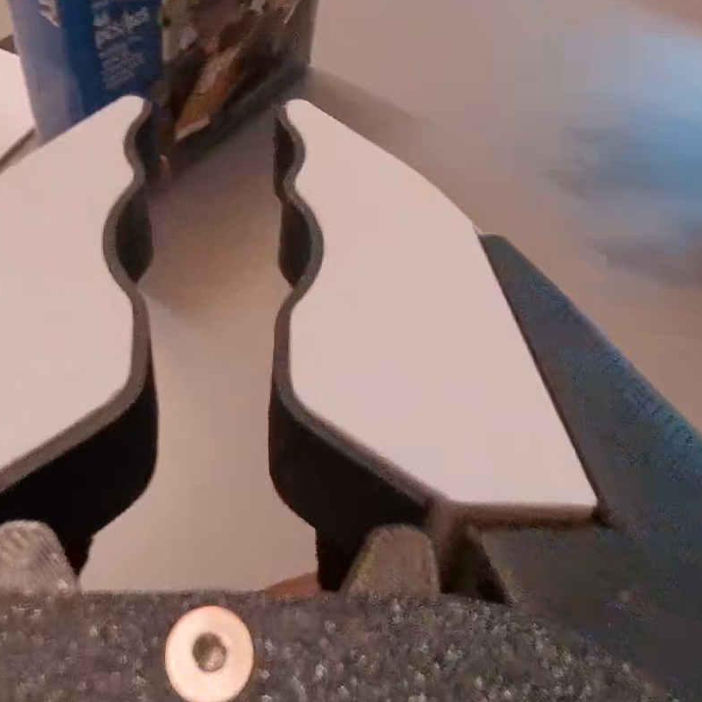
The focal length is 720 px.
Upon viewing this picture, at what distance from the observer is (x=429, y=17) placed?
418 millimetres

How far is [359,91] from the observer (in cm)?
37.1

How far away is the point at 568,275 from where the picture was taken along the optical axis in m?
0.33

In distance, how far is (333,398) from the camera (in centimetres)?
7.7

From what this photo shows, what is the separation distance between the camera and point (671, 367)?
0.31 meters
